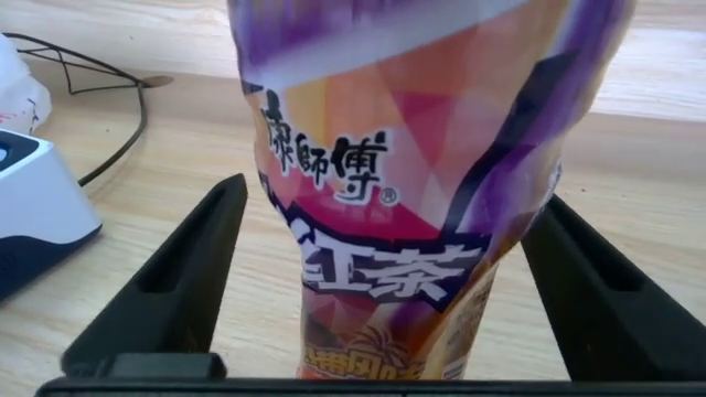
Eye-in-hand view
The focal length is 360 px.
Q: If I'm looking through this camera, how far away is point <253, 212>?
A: 26.0 centimetres
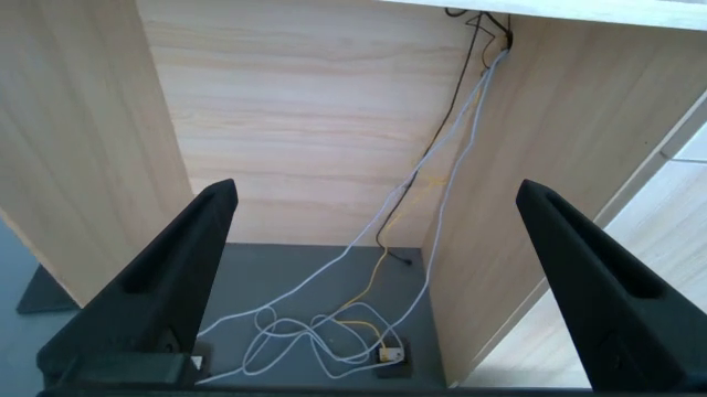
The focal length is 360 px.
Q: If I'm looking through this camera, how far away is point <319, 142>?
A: 98.4 centimetres
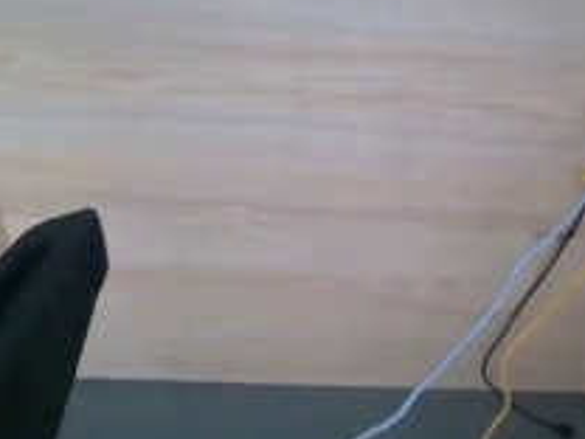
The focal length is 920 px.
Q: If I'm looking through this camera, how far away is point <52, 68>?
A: 95.8 centimetres
